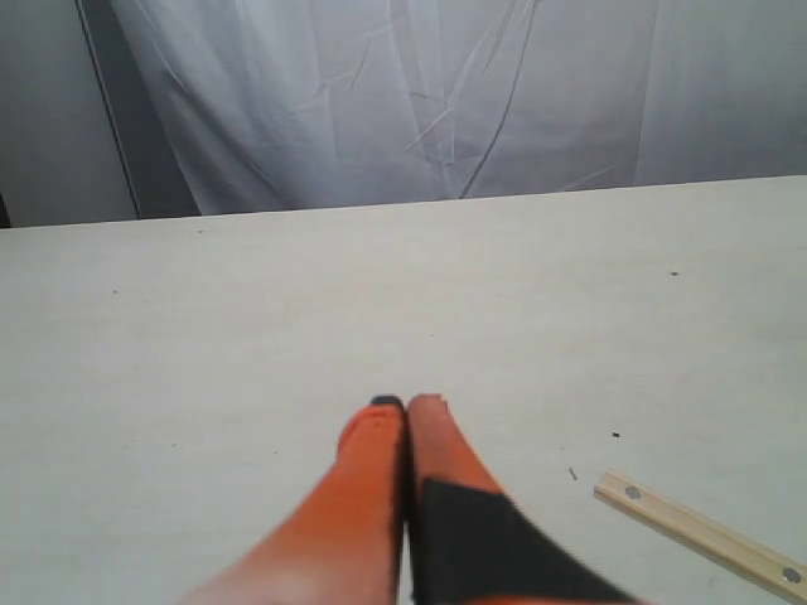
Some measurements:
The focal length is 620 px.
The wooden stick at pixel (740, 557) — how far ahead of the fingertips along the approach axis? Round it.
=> Roughly 0.13 metres.
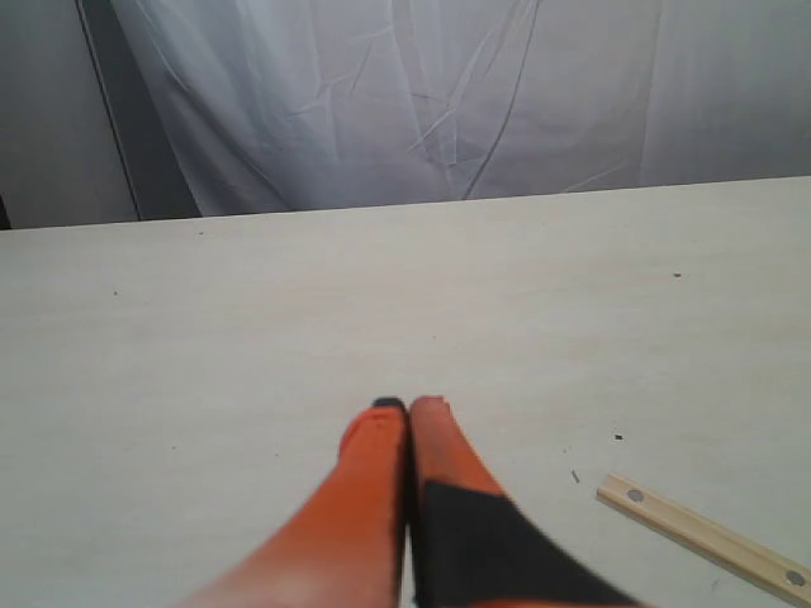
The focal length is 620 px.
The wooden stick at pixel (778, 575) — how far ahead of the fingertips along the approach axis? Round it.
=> Roughly 0.13 metres.
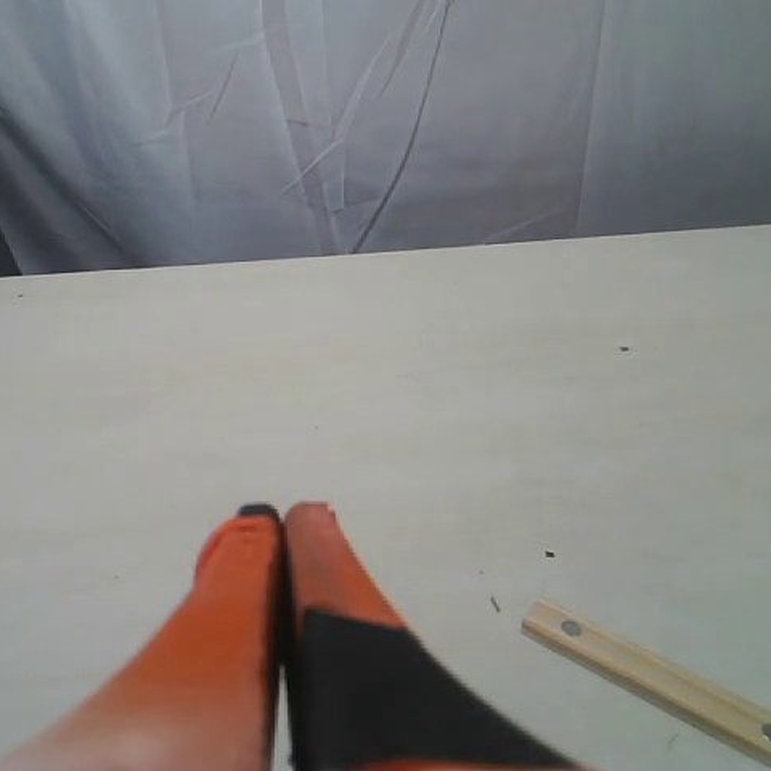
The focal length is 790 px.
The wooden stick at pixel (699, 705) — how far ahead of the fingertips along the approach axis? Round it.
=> Roughly 0.14 metres.
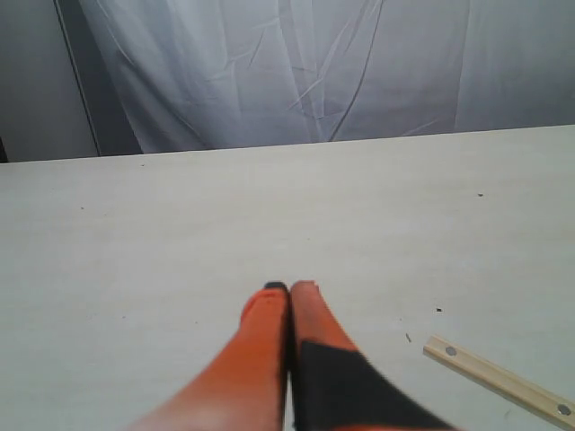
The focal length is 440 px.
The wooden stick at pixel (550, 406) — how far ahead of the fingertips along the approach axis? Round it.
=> Roughly 0.13 metres.
